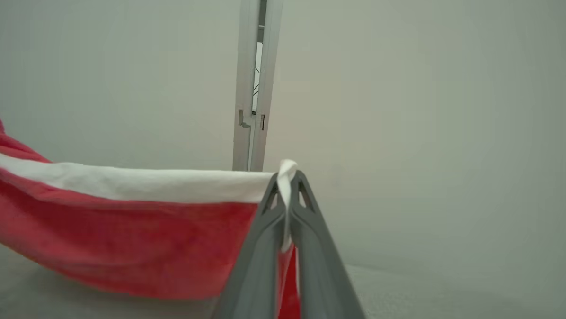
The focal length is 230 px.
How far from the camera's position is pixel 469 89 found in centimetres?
45.1

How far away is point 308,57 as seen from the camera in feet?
1.56

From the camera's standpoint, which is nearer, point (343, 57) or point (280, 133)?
point (343, 57)

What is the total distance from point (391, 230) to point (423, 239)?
81 mm

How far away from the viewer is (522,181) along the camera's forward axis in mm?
493

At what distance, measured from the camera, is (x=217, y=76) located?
0.51 m

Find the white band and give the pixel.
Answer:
(156, 184)

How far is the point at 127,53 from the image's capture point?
527mm

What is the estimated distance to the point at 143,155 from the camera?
2.019ft

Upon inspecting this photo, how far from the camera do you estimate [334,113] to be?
50.5 centimetres

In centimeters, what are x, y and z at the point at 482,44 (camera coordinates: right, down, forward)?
(37.3, -21.4, 42.3)

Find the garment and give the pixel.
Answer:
(119, 241)

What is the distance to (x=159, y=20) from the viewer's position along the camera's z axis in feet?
1.61

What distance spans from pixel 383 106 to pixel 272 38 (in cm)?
26.9

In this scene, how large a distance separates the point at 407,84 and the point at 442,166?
0.654 feet

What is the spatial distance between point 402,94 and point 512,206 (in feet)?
1.21

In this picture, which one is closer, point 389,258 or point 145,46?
point 145,46

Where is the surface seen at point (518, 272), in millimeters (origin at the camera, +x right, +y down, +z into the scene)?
(599, 288, 567)

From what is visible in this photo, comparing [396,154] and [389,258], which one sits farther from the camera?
[389,258]
